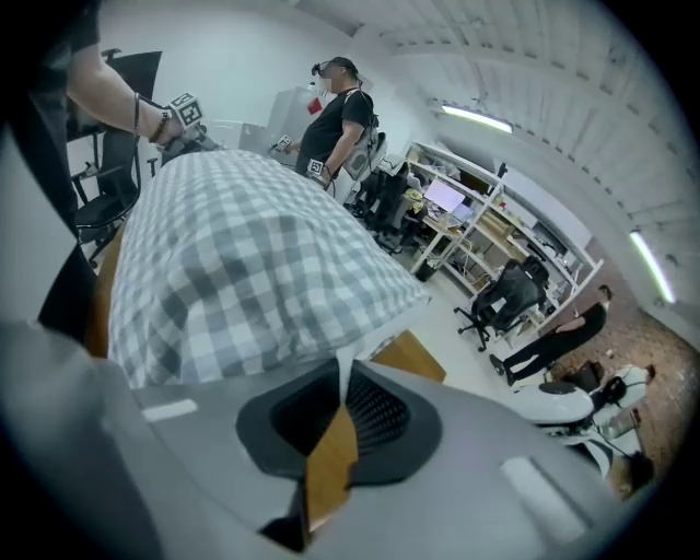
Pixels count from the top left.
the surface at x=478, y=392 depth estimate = 97.4 cm
